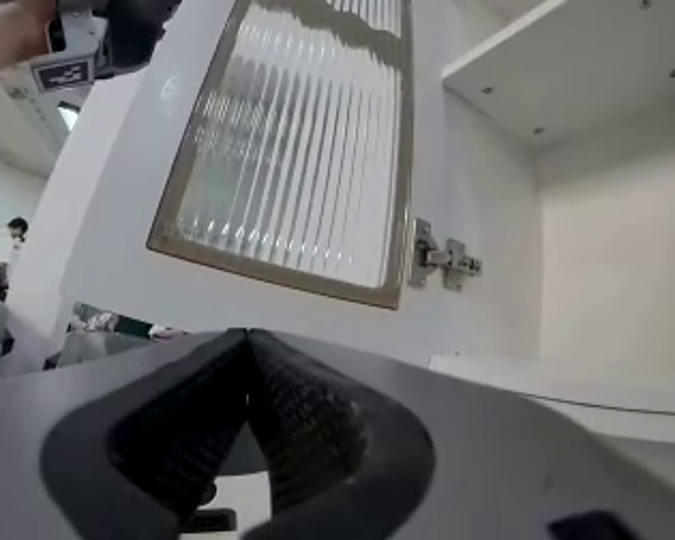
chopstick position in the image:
Chopstick not visible.
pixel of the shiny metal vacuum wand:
Not visible.
the door near x=296, y=112 depth (inches):
9.9
